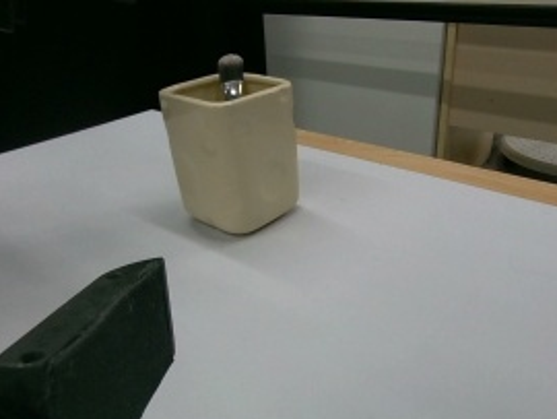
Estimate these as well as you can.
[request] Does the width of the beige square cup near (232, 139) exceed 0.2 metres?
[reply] no
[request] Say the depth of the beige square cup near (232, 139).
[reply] roughly 31 centimetres
